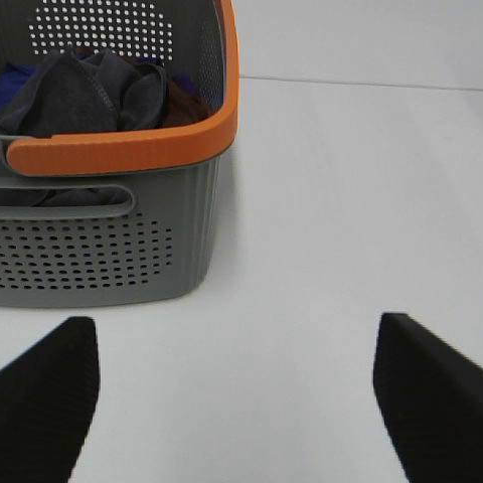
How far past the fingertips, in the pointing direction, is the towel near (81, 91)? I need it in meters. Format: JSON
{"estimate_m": 0.355}
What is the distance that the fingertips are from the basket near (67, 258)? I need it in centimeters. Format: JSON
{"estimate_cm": 28.7}
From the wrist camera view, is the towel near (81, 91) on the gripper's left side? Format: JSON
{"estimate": true}
